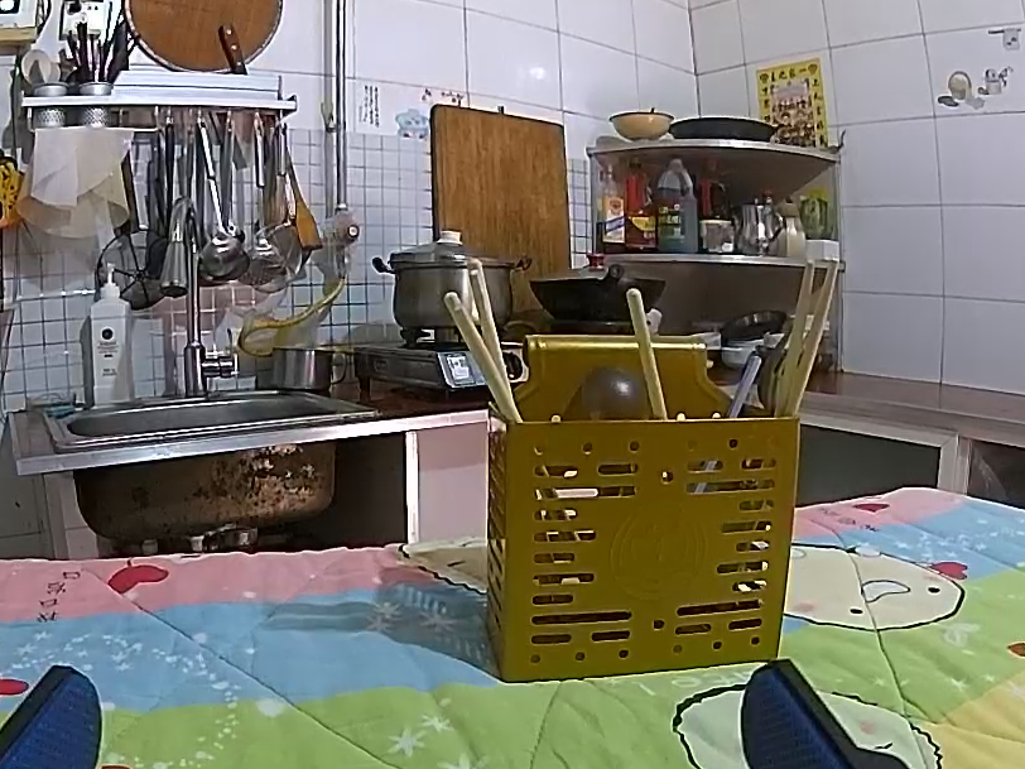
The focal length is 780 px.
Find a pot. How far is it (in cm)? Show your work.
Position in the image: (441, 268)
Edges: (393, 308), (525, 261)
Apparent size = √((525 − 393)² + (308 − 261)²) = 140 px
Real size ≈ 28.8 cm
Distance = focal length × real size / apparent size = 780 × 28.8 / 140 = 160.5 cm
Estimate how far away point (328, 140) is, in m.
1.73
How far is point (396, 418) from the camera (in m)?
1.25
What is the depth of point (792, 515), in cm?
37.1
